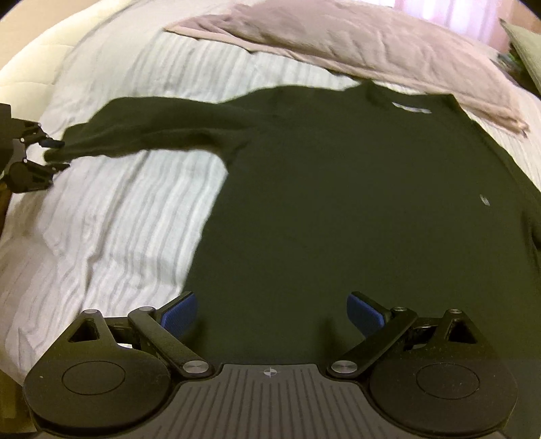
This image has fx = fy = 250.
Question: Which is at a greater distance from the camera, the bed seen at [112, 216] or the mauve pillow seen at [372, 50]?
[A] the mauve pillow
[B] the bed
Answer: A

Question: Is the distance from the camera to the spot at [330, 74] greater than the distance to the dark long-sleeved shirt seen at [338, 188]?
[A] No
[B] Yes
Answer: B

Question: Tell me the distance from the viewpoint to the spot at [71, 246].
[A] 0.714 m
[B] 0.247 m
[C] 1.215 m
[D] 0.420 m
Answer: B

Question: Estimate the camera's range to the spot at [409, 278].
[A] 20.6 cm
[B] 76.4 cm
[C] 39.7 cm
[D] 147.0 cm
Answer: A

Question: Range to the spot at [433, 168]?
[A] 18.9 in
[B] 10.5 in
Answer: B

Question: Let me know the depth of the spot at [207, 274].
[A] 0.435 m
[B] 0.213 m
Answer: B

